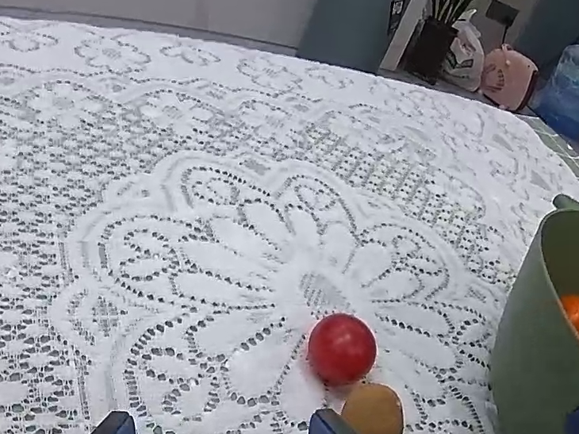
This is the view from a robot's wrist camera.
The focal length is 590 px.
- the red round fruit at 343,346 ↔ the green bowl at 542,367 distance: 8.6cm
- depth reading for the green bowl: 21.7cm
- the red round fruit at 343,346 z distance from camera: 24.5cm
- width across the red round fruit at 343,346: 3.0cm
